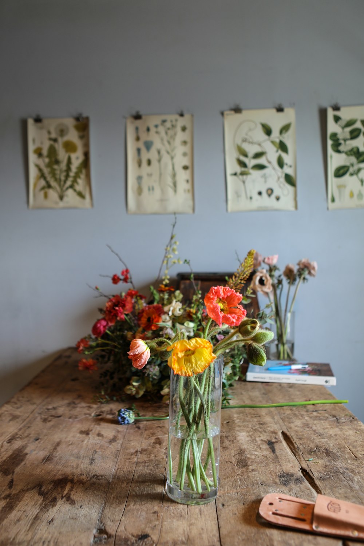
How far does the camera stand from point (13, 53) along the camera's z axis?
2102 mm

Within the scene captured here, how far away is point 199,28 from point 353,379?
1.77 m

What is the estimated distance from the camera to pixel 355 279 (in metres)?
2.05

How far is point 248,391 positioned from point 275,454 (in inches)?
18.5

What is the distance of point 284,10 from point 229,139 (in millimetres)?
627

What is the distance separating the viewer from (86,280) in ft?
6.99

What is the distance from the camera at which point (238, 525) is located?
0.80m

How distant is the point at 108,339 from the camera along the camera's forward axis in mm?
1625

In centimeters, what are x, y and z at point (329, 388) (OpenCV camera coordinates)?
(69, 54, 208)

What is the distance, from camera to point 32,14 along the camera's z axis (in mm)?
2082

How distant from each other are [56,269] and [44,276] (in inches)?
2.7

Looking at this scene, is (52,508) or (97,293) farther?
(97,293)

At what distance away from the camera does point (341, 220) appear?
2.03m

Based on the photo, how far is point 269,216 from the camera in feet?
6.74

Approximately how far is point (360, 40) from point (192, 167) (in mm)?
933

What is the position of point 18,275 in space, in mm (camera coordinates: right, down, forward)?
(-788, 11, 2152)

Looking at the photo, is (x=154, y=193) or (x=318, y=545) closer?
(x=318, y=545)

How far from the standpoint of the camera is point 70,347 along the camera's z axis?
7.12ft

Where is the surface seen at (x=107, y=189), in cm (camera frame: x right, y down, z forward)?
(-35, -39, 210)

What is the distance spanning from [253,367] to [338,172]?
0.97m

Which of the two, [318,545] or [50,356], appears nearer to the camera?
[318,545]
